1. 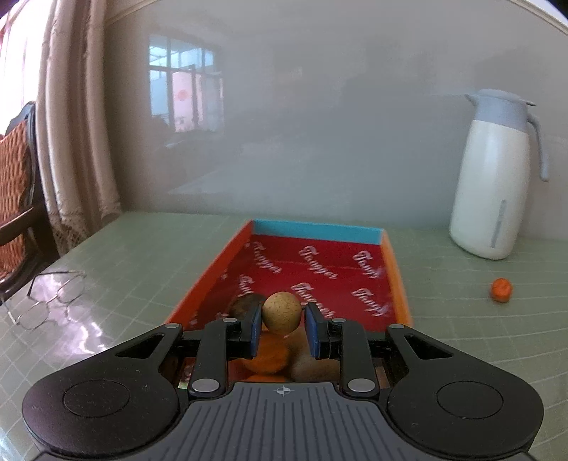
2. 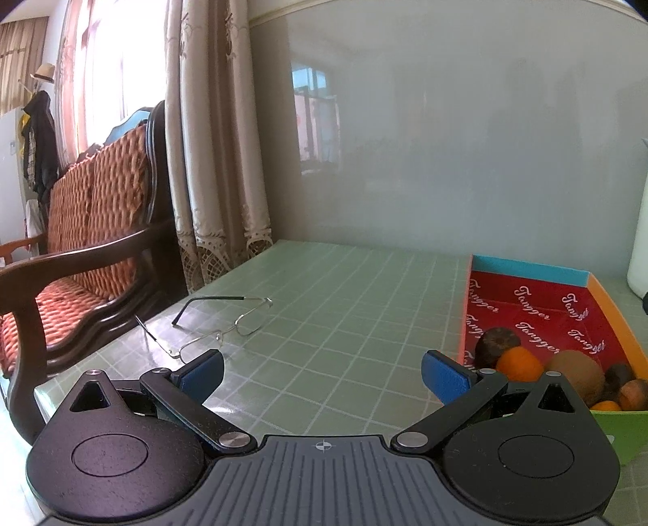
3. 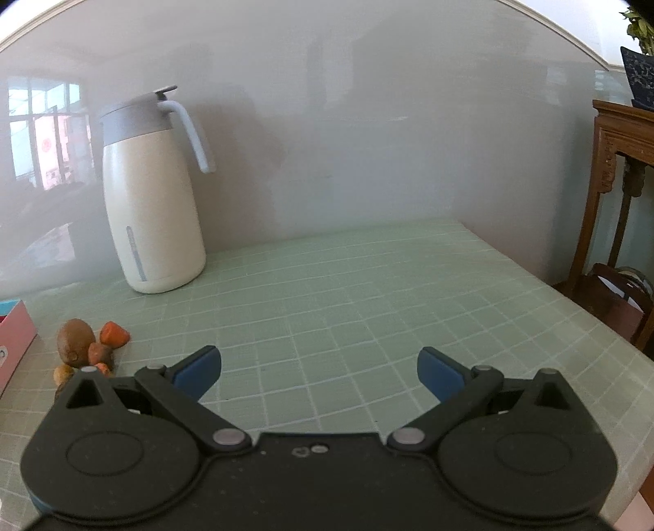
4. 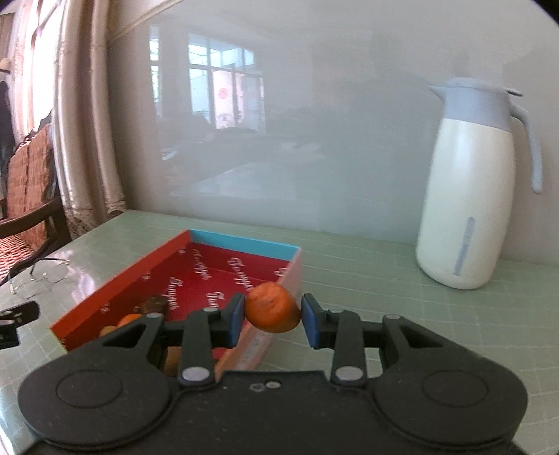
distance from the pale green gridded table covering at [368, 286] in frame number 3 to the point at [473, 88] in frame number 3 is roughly 46.3 centimetres
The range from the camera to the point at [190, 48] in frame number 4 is 42.9 centimetres.
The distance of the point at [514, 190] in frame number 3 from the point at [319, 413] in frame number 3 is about 65.5 centimetres.
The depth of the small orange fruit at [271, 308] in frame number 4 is 11.4 centimetres.
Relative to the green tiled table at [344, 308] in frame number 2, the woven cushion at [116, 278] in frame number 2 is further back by 37.7 centimetres.
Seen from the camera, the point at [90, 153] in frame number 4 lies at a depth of 57.5 centimetres.
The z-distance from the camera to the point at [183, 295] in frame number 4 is 30.8 centimetres.
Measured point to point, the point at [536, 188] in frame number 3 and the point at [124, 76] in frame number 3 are 89.5 centimetres apart.
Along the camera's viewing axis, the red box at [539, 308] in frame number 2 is 30.5 centimetres out.
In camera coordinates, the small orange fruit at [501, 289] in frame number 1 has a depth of 24.0 centimetres.
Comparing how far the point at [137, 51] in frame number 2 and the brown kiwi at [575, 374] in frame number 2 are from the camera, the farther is the point at [137, 51] in frame number 2.
